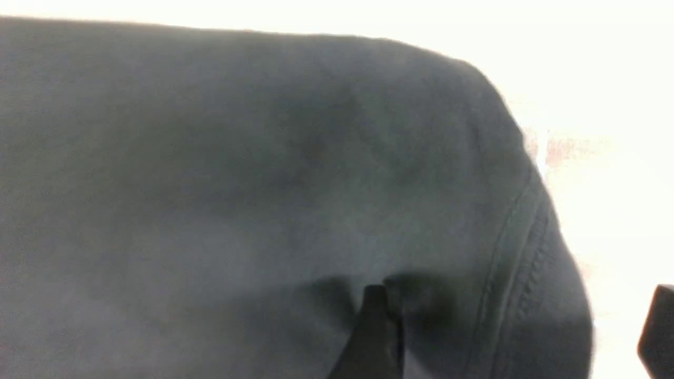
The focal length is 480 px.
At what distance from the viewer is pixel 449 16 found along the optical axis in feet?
0.411

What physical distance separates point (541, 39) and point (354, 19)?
0.051 m

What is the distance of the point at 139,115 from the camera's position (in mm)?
124

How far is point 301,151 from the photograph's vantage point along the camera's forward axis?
0.132 metres

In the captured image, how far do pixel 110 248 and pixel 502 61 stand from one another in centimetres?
11.9

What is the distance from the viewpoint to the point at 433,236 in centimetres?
13.1

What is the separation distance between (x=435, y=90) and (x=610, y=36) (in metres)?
0.051

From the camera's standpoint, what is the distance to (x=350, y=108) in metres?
0.129

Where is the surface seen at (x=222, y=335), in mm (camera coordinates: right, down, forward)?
(-36, 40, 141)

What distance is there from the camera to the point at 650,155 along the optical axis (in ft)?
0.481

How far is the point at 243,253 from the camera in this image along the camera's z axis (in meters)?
0.136

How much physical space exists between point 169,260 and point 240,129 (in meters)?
0.042

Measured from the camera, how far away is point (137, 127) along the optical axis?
125mm

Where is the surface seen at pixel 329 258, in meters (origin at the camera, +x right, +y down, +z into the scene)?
(-0.005, 0.018, 0.139)

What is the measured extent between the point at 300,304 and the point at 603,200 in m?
0.100

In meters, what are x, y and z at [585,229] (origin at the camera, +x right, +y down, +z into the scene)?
(0.077, 0.010, 0.154)

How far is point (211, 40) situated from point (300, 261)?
6.4 centimetres

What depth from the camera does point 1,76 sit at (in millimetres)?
118
